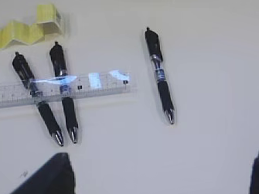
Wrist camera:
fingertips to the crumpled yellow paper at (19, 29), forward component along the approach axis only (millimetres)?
approx. 365 mm
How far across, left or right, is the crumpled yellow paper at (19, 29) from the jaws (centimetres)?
left by 16.9 cm
